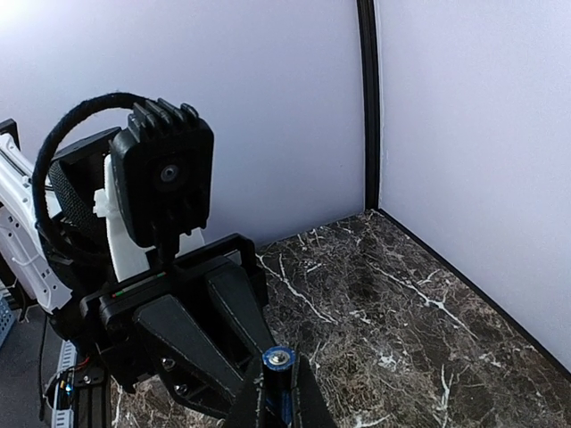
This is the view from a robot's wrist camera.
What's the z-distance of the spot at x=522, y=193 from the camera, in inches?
15.7 inches

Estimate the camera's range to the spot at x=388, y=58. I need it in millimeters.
621 millimeters

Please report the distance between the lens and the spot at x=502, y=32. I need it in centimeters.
33.1 centimeters

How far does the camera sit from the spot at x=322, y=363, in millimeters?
450 millimeters

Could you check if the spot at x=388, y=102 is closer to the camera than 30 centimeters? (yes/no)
no

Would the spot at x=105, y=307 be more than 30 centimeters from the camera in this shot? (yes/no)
no

